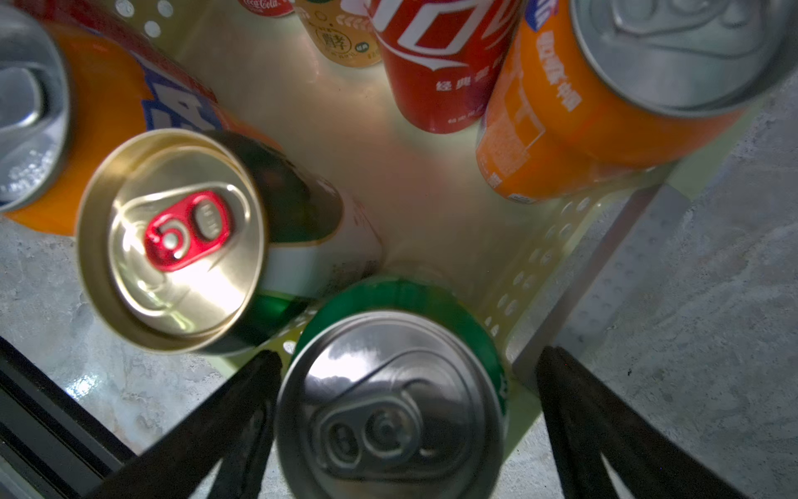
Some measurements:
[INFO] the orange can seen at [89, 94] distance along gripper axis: 3cm
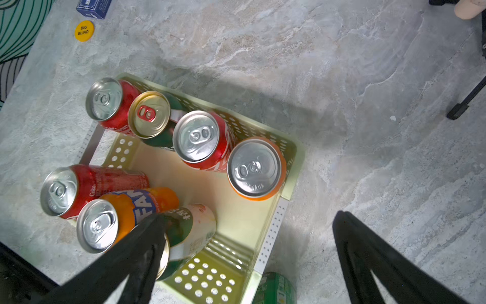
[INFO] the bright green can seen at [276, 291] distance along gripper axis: 6cm
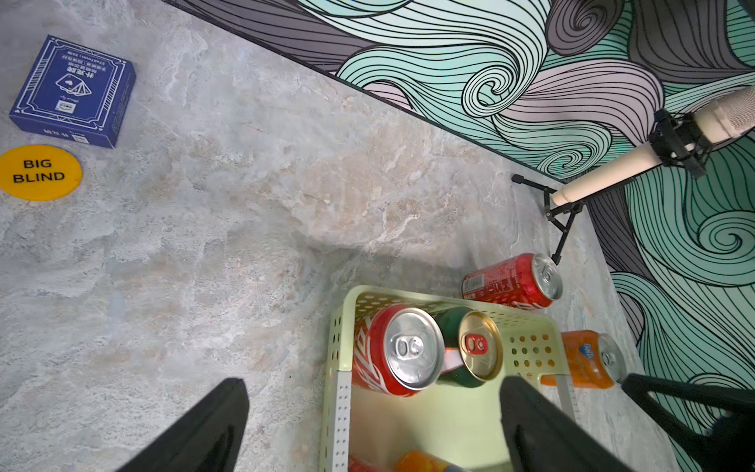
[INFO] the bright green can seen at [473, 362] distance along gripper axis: 9cm
